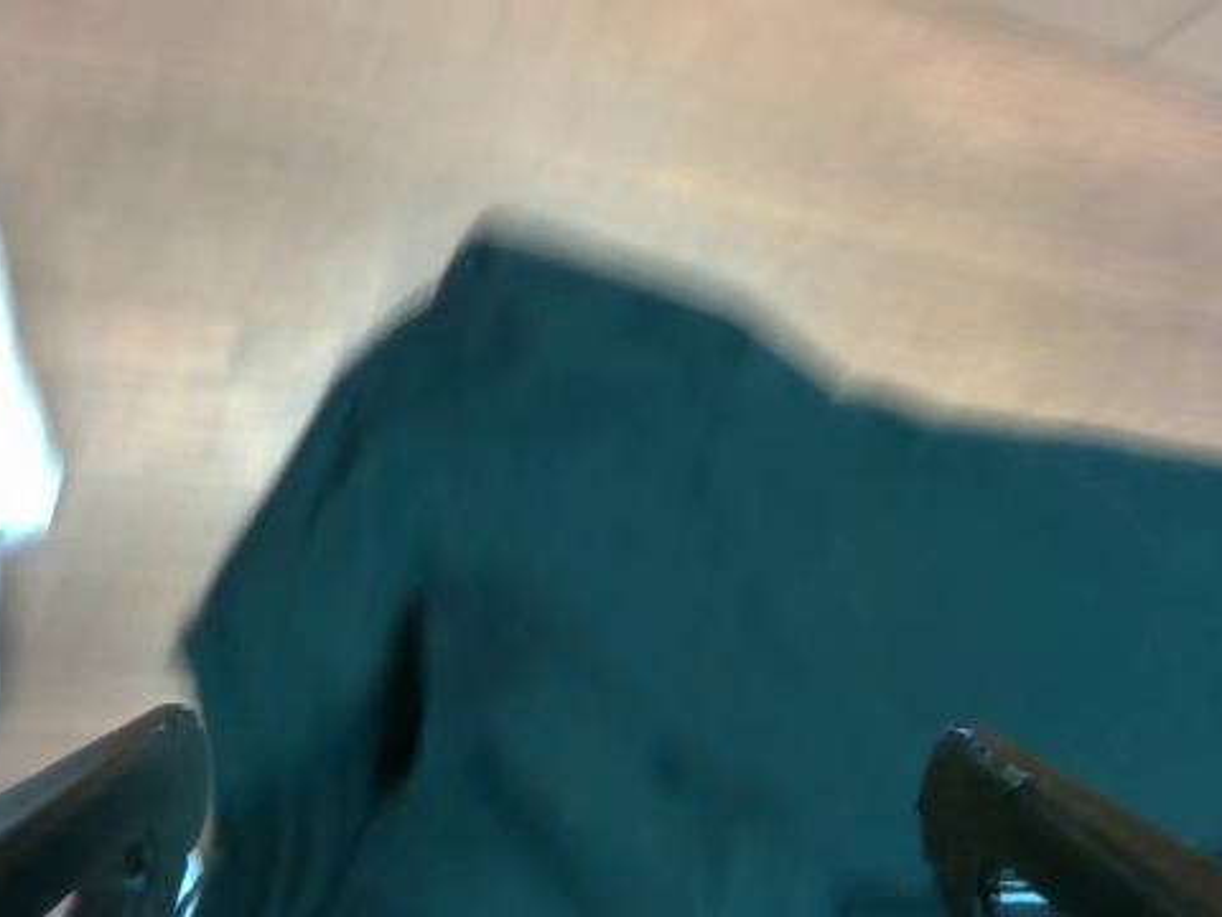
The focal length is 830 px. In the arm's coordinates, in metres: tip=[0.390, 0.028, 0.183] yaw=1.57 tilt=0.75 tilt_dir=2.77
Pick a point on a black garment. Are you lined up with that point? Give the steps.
Black garment: pixel (630, 589)
Spot straight below the gripper: (383, 688)
Gap right in the picture ≈ 0.088 m
Gap up in the picture ≈ 0.035 m
Picture right, in the arm's axes = (cos(yaw), sin(yaw)) = (cos(1.57), sin(1.57)) = (0.001, 1.000)
Picture up, in the arm's axes = (-sin(yaw), cos(yaw)) = (-1.000, 0.001)
Move = gap right · picture right + gap up · picture up = 0.088 · (0.001, 1.000) + 0.035 · (-1.000, 0.001) = (-0.035, 0.088) m
New position = tip + move = (0.390, 0.028) + (-0.035, 0.088) = (0.355, 0.116) m
Distance to move = √((-0.035)² + 0.088²) = 0.095 m
Lined up (within 0.02 m)? 0.095 ≥ 0.02, so no
